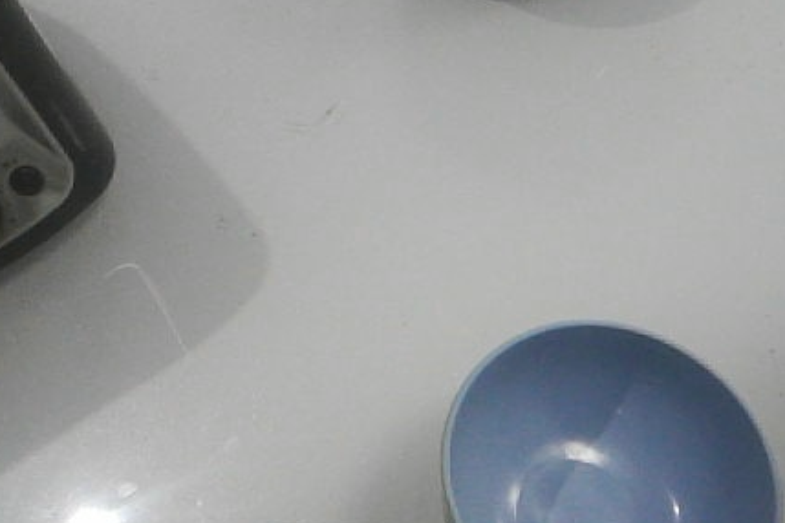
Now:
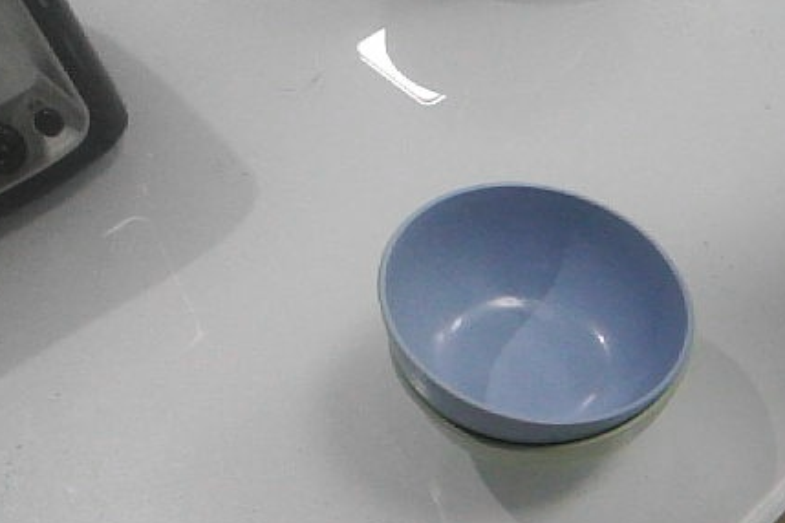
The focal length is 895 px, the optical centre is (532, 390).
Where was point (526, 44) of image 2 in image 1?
[567, 79]
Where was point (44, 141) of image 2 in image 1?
[22, 202]
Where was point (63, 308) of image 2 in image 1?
[53, 402]
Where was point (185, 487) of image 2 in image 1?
out of view
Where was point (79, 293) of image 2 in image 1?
[71, 383]
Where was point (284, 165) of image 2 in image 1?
[299, 224]
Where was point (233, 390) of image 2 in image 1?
[254, 517]
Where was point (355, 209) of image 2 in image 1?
[382, 286]
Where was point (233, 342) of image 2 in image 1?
[251, 455]
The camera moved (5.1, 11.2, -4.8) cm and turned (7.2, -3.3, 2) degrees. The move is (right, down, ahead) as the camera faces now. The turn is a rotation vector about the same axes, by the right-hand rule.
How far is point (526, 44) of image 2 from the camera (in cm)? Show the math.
Same point in image 1: (567, 79)
Lens distortion: small
Corrected for the turn = (567, 79) rotated by (-7.2, 3.3, -2) degrees = (608, 198)
Disparity in y = 198 - 44 = 154 px
Pixels from centre = 198 - 390 = -192 px
Depth = (focal length * move down - pixels from centre * move ahead) / disparity = (895 * 11.2 - (-192) * (-4.8)) / 154 = (10024 - 921.6) / 154 = 9102.4 / 154 = 59.1 cm
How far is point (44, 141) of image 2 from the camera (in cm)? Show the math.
Same point in image 1: (22, 202)
Lens distortion: small
Corrected for the turn = (22, 202) rotated by (-7.2, 3.3, -2) degrees = (92, 337)
Disparity in y = 337 - 141 = 196 px
Pixels from centre = 337 - 390 = -53 px
Depth = (focal length * move down - pixels from centre * move ahead) / disparity = (895 * 11.2 - (-53) * (-4.8)) / 196 = (10024 - 254.4) / 196 = 9769.6 / 196 = 49.8 cm
